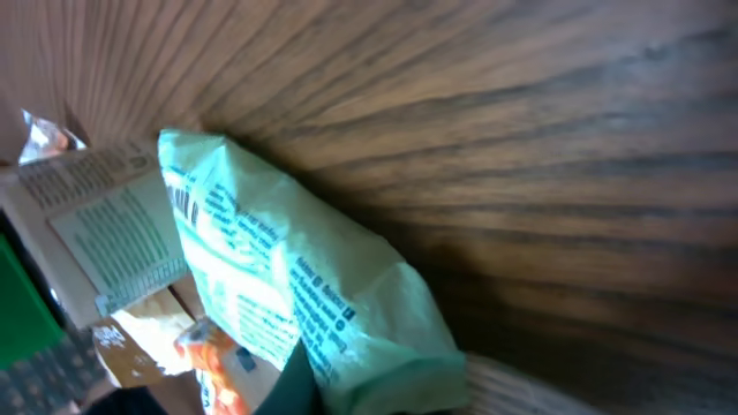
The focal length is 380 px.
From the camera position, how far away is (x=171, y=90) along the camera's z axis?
0.14 metres

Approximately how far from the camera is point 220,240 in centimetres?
10.3

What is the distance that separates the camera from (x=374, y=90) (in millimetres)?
79

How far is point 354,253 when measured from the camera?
0.258 feet

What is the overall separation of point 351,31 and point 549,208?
5.2 cm

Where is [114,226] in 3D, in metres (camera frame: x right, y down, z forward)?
(-0.090, 0.007, 0.133)

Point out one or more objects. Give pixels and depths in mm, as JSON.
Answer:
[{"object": "small barcode", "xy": [185, 205], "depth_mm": 113}]

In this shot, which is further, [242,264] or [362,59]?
[242,264]

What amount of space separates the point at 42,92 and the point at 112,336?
209 millimetres

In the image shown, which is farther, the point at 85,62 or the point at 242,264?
the point at 85,62

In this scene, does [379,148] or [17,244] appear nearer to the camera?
[379,148]

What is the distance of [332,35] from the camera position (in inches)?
3.18

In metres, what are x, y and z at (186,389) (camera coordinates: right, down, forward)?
(-0.199, 0.204, 0.412)

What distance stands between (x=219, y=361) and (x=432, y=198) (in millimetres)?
132

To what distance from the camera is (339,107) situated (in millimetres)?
88

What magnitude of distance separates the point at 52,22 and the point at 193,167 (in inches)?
7.43

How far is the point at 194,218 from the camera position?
111 mm

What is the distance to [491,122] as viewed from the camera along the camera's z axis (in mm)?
65
